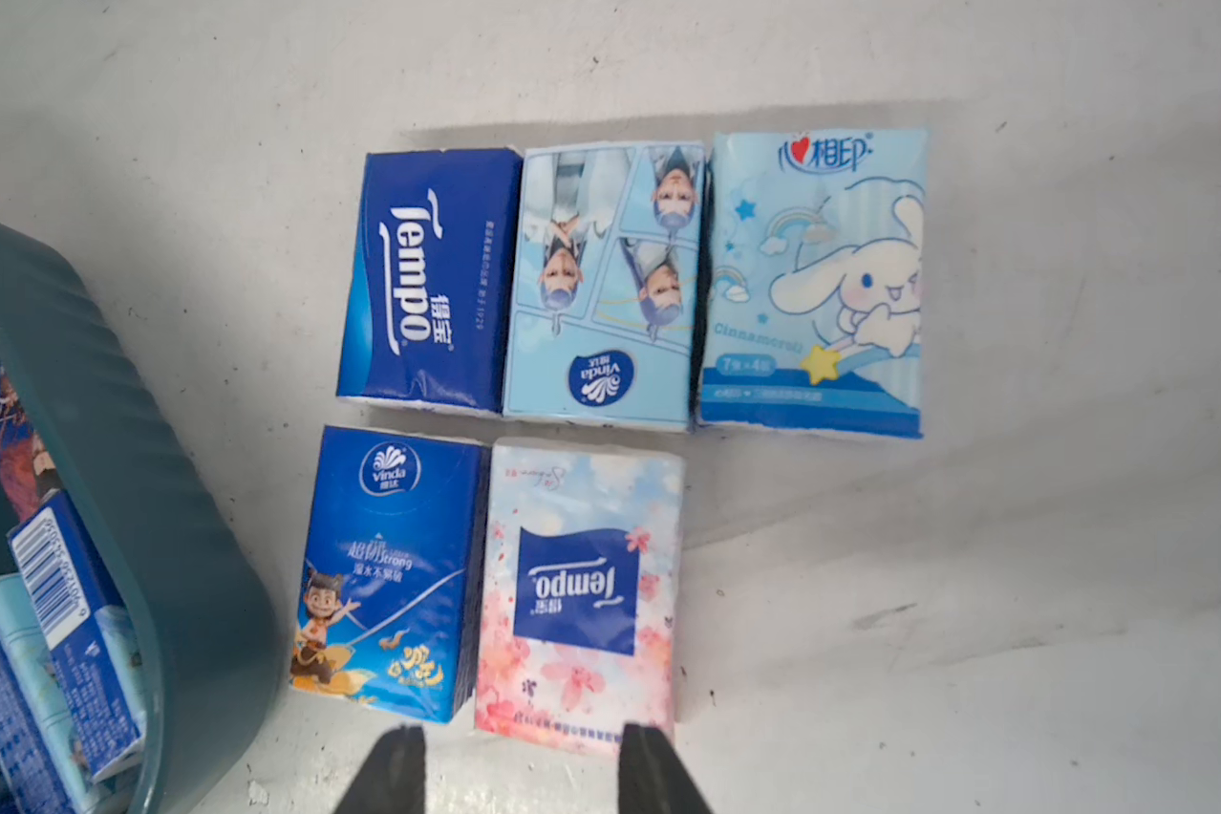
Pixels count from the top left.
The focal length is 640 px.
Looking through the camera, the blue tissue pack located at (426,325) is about 18.8 centimeters away.
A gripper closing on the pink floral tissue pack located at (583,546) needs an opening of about 5.1 centimeters.
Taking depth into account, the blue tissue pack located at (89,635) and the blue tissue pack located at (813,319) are 21.0 centimeters apart.
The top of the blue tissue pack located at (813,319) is 3.0 centimeters above the tabletop.
